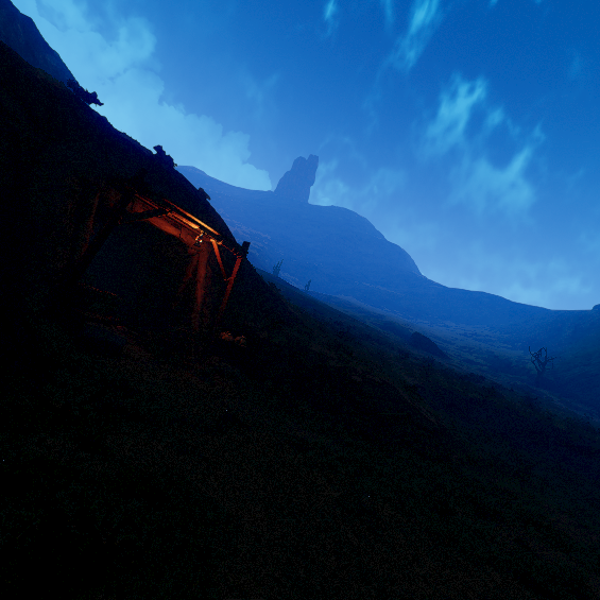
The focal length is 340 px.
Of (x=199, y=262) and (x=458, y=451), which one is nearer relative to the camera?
(x=458, y=451)

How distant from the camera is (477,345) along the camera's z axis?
7333 cm

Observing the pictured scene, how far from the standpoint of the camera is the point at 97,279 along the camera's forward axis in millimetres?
19510

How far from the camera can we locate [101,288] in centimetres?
1922

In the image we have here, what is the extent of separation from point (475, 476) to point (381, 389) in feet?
13.1

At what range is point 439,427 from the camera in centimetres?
1326

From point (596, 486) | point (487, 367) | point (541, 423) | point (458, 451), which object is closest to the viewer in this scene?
point (458, 451)

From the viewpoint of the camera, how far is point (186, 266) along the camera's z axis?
1534 centimetres

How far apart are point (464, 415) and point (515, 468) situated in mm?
5741

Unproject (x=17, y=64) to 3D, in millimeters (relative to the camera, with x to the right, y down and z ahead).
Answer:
(-9711, -8100, 11617)

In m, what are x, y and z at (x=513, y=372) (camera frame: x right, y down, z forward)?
(36.97, 12.47, 58.97)

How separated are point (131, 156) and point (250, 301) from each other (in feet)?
27.0

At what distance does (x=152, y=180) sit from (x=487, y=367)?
207 ft

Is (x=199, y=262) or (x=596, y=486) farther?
(x=596, y=486)

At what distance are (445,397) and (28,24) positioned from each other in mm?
50924

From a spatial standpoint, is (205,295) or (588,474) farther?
(588,474)

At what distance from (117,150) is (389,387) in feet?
47.9

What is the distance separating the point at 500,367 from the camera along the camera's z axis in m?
60.8

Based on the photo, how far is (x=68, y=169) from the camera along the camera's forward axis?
1049cm

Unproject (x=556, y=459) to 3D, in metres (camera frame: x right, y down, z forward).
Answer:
(14.57, 9.03, 19.34)

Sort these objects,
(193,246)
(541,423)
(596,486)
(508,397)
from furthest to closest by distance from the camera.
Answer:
(508,397) > (541,423) > (596,486) > (193,246)

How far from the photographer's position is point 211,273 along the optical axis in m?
15.1

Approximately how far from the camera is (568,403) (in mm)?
43958
